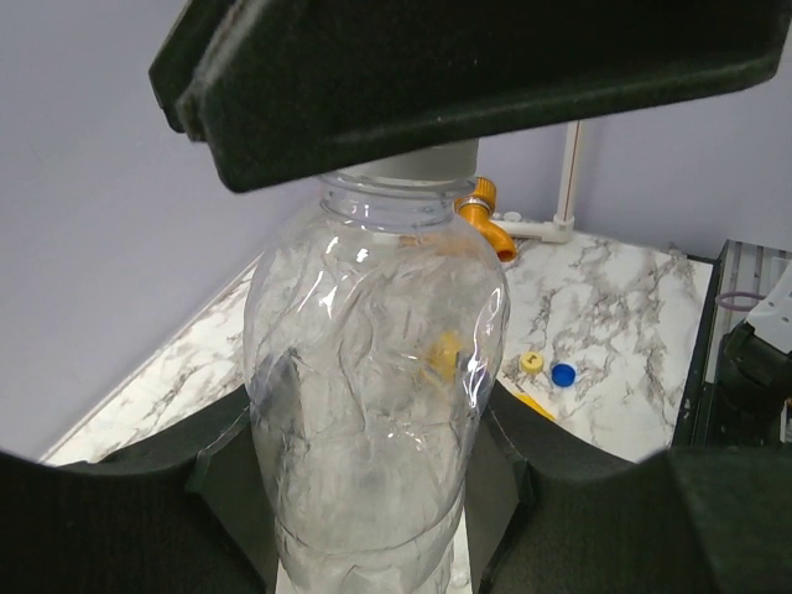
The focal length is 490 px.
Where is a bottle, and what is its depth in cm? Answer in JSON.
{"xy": [378, 303], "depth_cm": 8.9}
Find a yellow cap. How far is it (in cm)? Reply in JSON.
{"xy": [532, 361], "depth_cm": 66.5}
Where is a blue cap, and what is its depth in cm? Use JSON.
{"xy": [562, 374], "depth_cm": 64.4}
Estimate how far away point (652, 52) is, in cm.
6.7
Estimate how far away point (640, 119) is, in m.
0.72
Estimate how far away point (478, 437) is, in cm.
9.5
